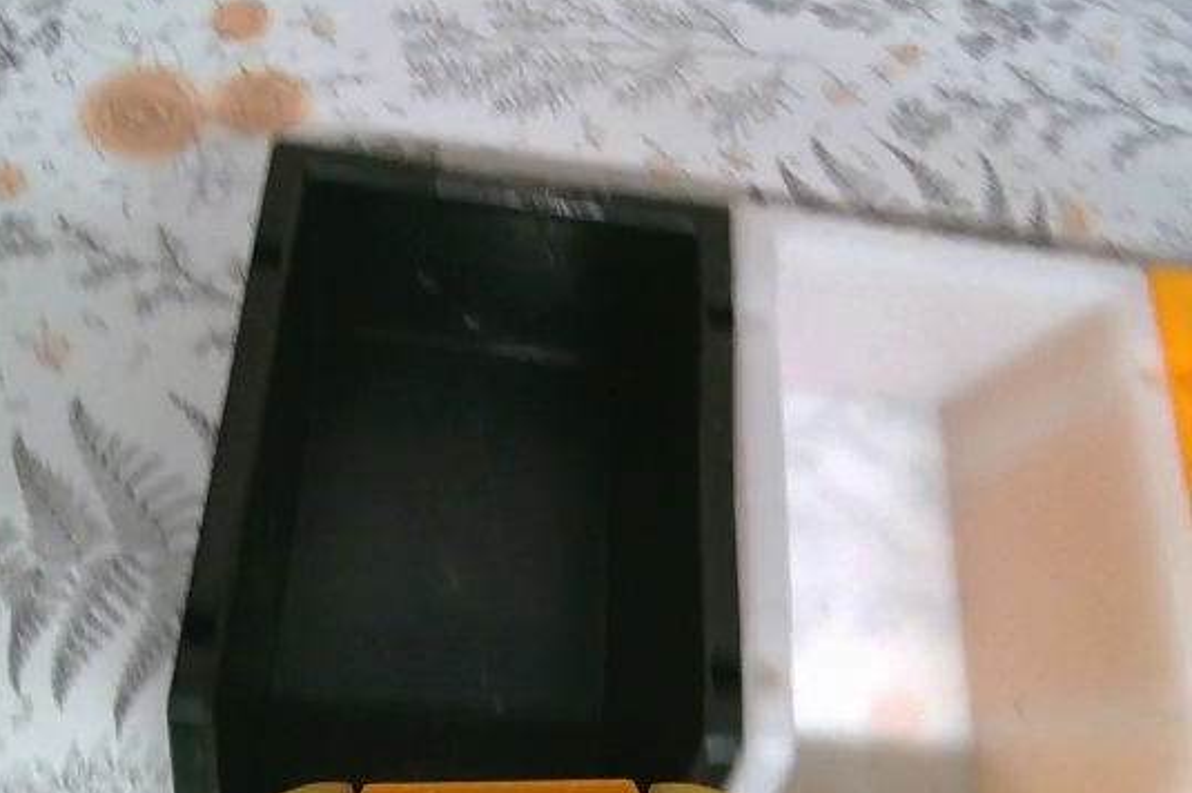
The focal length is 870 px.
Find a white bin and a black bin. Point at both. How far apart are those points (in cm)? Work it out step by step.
White bin: pixel (965, 524), depth ~ 29.0 cm
Black bin: pixel (466, 569), depth ~ 26.7 cm
Offset across the image ~ 16.8 cm
Depth offset = 29.0 - 26.7 = 2.3 cm
Distance = sqrt(offset across the image**2 + depth offset**2) = sqrt(16.8**2 + 2.3**2) = 17.0 cm
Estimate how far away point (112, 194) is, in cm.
29.2
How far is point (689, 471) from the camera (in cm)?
20.9
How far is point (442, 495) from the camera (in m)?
0.272
